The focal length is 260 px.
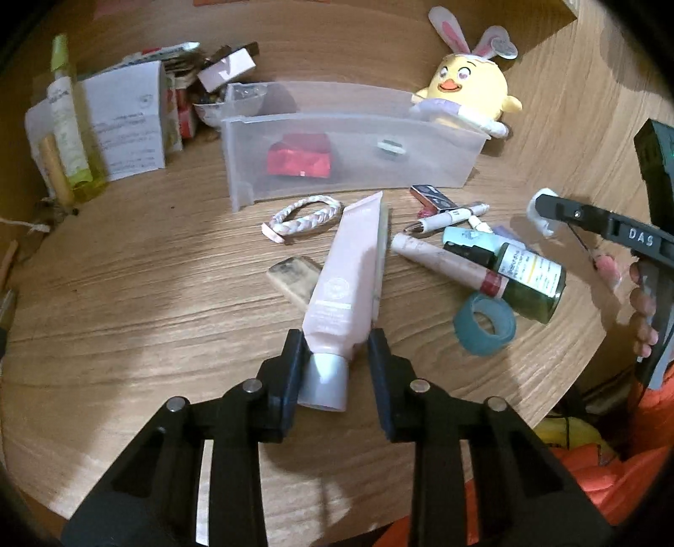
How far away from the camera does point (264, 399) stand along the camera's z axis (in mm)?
71

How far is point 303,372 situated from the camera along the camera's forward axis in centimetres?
10.0

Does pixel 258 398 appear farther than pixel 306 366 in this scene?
No

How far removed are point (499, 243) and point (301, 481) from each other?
0.667 ft

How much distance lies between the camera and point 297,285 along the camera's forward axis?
143 mm

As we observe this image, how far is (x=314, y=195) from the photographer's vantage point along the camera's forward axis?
8.04 inches

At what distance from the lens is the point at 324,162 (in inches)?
7.55

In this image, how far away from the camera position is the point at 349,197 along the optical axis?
0.726 feet

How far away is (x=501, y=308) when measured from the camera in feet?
0.46

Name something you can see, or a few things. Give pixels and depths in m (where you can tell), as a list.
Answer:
- red packet (299, 156): 0.179 m
- pink tube (349, 269): 0.138 m
- braided band (303, 216)
- clear plastic bin (349, 156)
- green bottle (530, 277): 0.128 m
- blue tape ring (485, 324)

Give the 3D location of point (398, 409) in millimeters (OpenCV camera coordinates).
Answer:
(18, 40, 67)

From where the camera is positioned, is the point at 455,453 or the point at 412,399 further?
the point at 412,399

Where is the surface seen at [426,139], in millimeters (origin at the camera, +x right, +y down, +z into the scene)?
(80, -119, 199)

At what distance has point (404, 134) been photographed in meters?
0.19

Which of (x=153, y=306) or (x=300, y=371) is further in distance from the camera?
(x=153, y=306)

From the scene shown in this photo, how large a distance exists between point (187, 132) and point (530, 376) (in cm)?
42.4

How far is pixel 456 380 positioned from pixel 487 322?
0.165ft

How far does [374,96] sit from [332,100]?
0.06 m
